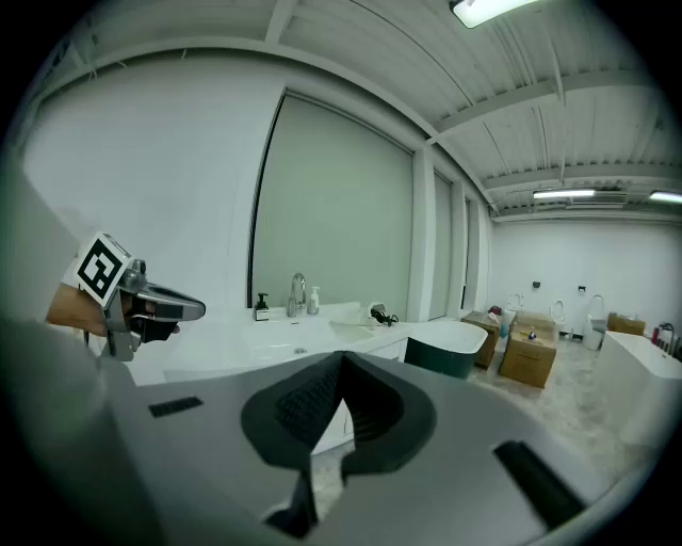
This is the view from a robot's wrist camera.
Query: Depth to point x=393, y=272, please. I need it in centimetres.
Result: 160.5 centimeters
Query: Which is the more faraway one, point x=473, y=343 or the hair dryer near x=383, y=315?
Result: Point x=473, y=343
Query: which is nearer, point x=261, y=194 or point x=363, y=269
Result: Point x=261, y=194
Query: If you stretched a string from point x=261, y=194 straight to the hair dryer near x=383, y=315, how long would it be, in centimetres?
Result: 110.4 centimeters
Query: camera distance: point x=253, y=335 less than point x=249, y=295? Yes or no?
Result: Yes
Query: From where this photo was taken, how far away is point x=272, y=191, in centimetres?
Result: 98.5 centimeters
